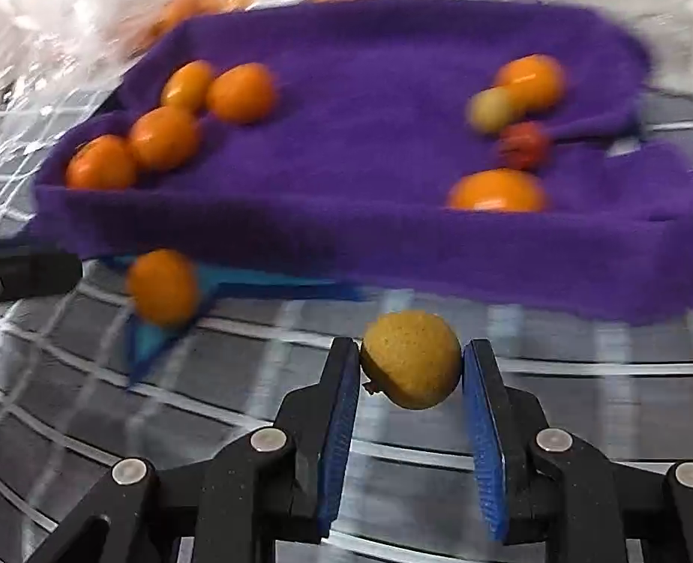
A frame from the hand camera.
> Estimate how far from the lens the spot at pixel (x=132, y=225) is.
0.208 m.
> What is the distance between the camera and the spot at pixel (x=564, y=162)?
0.200 m.
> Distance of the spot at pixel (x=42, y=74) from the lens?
0.350 m.
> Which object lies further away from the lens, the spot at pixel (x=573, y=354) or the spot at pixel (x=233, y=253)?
The spot at pixel (x=233, y=253).
